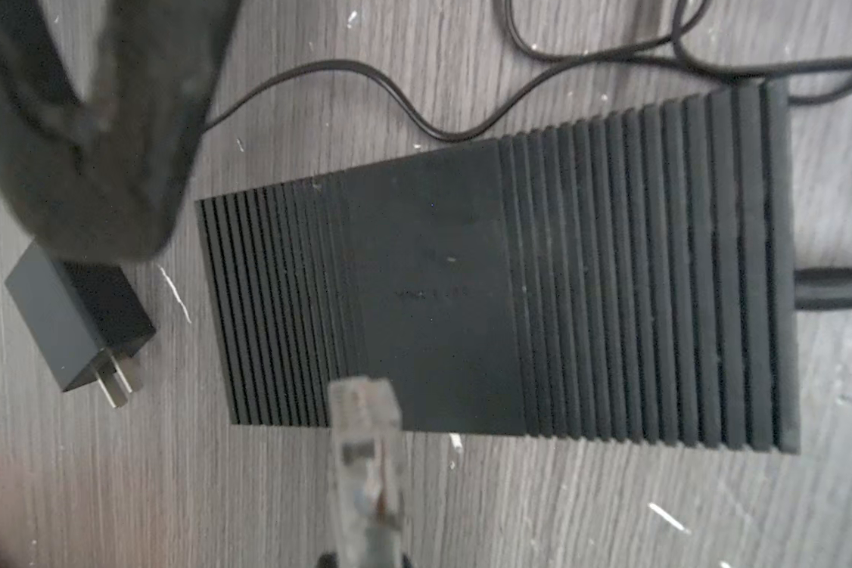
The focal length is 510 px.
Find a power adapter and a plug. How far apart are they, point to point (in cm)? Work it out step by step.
Power adapter: at (555, 275), depth: about 11.3 cm
Plug: at (81, 310), depth: about 18.8 cm
Difference across the image: about 14.7 cm
Depth difference = 18.8 - 11.3 = 7.5 cm
Straight-line distance = sqrt(difference across the image^2 + depth difference^2) = sqrt(14.7^2 + 7.5^2) = 16.5 cm
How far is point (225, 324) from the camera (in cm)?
15.4
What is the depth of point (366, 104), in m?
0.15
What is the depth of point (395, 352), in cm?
13.2
